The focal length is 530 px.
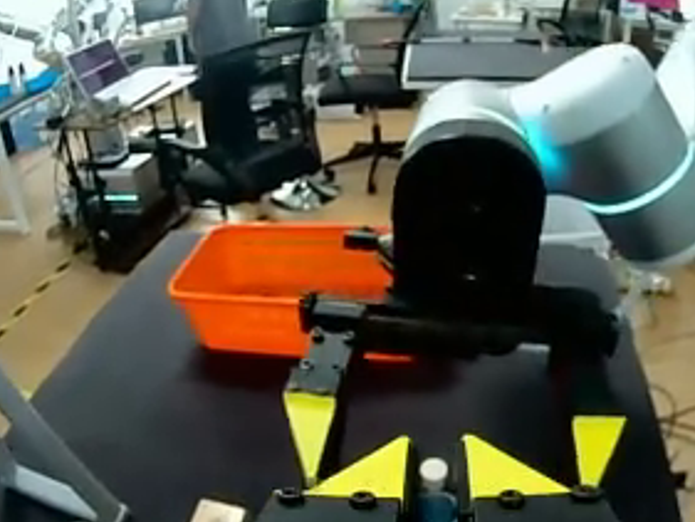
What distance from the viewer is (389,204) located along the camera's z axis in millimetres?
2539

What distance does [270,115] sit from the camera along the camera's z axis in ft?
6.990

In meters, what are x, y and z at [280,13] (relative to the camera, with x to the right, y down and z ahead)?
(-0.368, -1.218, 2.405)

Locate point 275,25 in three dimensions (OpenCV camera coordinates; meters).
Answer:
(-0.393, -1.166, 2.443)

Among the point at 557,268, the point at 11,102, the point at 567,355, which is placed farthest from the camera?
the point at 11,102

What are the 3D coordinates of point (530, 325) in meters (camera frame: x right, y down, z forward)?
(0.083, 0.030, 0.228)

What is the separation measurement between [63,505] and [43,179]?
3833mm

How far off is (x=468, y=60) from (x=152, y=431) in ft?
5.864

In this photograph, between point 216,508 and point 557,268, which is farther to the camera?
point 557,268

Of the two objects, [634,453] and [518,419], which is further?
[518,419]

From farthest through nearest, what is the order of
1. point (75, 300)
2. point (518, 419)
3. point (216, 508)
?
point (75, 300) → point (518, 419) → point (216, 508)

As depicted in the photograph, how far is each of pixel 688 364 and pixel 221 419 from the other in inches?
59.93

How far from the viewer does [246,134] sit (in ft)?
6.220

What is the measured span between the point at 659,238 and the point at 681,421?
127.0 centimetres

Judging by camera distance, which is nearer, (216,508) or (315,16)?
(216,508)

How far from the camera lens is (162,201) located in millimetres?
2706

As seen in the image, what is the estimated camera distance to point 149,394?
21.44 inches

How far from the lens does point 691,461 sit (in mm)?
1116

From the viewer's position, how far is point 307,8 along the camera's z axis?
7.704 feet

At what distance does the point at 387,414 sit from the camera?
1.633ft

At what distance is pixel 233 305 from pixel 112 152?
2605 mm

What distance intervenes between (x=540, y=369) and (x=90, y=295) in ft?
6.933

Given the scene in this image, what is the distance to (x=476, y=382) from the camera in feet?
1.698
